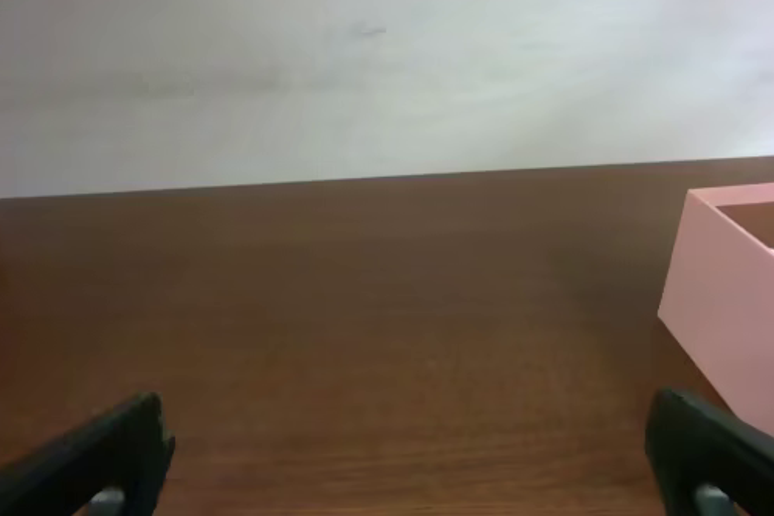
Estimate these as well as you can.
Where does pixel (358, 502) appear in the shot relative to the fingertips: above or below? Pixel (358, 502) appears below the fingertips in the shot.
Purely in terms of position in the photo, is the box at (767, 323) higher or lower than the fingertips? The box at (767, 323) is higher in the photo.
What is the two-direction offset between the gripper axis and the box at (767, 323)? Move the gripper 18.9 centimetres right and 8.6 centimetres down.
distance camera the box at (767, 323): Depth: 26.6 centimetres.
